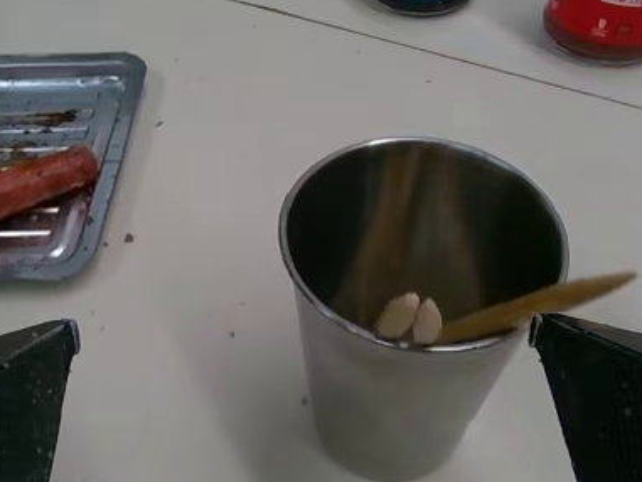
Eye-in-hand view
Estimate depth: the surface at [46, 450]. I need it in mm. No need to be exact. 85
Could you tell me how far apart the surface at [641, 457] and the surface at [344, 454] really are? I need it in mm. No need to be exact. 129
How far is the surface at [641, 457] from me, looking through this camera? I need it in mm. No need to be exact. 77
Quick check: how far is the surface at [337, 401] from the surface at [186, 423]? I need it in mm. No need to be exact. 67
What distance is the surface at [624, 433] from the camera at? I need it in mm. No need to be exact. 80
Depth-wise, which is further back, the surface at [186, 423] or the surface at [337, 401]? surface at [186, 423]
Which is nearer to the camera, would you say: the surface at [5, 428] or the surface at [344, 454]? surface at [5, 428]
